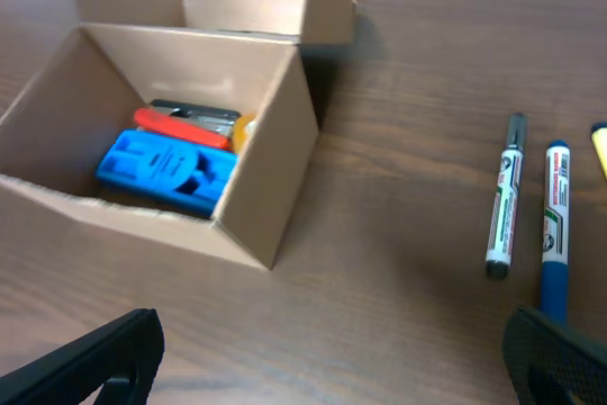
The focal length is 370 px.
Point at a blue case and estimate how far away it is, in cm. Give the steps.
Location: (175, 170)
Edge pixels: (157, 197), (175, 139)
Span in the image = √((175 - 157)² + (197 - 139)²) = 61 px
Physical span ≈ 5.4 cm
Distance from the camera = focal length · physical span / span in the image = 370 · 5.4 / 61 = 32.8 cm
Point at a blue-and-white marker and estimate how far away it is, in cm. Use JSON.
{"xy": [558, 196], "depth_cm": 26.1}
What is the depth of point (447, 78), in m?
0.341
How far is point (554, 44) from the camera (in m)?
0.341
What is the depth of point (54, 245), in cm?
32.0
